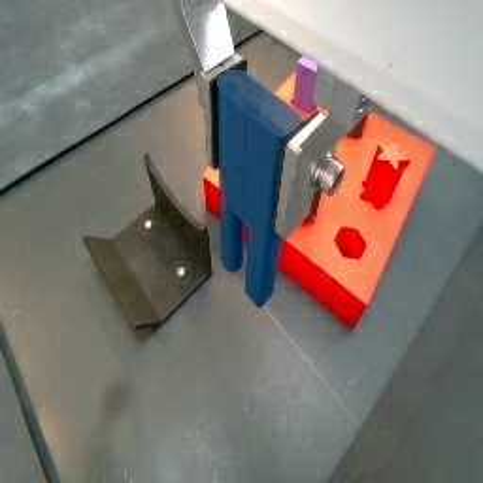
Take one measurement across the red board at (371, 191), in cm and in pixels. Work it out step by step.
Actual size ≈ 23.4 cm
Edge pixels: (313, 296), (405, 131)
Size in pixels = sqrt((405 - 313)^2 + (296 - 131)^2) = 189 px
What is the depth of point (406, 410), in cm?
27.8
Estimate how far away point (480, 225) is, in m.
0.410
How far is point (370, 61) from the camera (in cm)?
6.7
